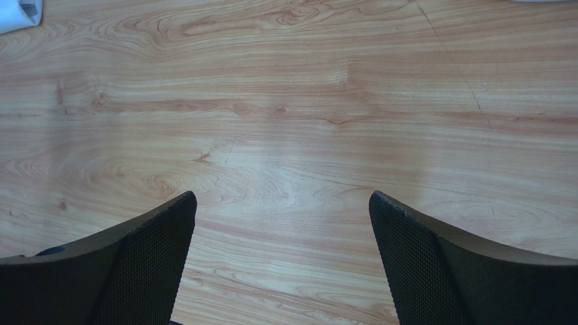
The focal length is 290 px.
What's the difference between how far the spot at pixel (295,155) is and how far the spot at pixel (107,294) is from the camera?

Roughly 22.6 cm farther from the camera.

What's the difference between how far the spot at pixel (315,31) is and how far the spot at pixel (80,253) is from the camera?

Roughly 22.5 cm farther from the camera.

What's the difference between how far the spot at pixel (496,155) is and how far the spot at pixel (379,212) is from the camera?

Roughly 10.4 cm farther from the camera.

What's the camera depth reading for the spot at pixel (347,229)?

The spot at pixel (347,229) sits about 28.2 cm away.

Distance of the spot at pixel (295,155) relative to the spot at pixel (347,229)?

About 9.1 cm, straight-line.

